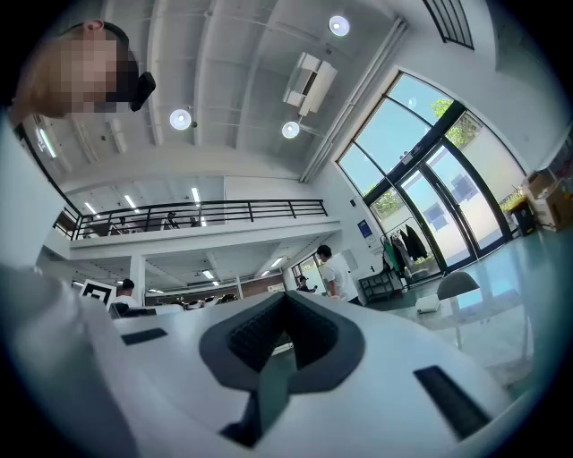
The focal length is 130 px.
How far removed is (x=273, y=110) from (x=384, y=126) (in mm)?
3512

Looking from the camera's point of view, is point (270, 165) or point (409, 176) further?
point (270, 165)

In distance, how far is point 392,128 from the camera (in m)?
2.666

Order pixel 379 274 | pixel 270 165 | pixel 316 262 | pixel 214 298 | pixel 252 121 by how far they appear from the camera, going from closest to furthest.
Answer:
pixel 214 298 → pixel 379 274 → pixel 252 121 → pixel 270 165 → pixel 316 262

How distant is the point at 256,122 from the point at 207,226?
3.877 meters

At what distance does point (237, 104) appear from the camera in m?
3.446

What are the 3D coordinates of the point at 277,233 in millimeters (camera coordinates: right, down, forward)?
(-220, 210, 3417)

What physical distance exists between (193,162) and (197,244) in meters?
3.205

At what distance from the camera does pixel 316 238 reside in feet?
17.895

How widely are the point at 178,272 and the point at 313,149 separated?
7.118 metres

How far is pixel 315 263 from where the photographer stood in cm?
635.0

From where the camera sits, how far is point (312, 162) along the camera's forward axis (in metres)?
4.734

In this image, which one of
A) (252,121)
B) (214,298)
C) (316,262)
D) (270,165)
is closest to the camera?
(214,298)

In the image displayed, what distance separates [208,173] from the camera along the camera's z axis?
157.15 inches

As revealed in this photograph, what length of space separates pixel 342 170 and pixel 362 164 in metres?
0.791

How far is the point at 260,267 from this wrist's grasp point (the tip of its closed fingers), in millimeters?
6739

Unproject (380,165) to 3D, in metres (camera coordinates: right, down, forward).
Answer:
(2.684, -1.730, 3.215)

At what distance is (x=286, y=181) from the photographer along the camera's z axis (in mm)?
5250

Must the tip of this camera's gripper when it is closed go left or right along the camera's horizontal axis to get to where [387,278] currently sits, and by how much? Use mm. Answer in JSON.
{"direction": "right", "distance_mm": 2646}

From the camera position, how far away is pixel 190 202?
3094 millimetres

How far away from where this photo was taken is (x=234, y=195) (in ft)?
13.066

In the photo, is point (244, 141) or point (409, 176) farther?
point (244, 141)

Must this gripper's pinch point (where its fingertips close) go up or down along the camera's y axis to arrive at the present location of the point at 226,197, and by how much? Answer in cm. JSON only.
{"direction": "up", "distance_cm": 91.2}

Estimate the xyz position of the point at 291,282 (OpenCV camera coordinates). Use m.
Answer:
(0.276, 3.295, 7.523)

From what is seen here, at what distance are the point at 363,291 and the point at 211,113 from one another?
7.421 meters

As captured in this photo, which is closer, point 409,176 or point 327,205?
point 409,176

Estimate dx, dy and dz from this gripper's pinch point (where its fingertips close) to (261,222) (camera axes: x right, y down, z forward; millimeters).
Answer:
(-612, -137, 3237)
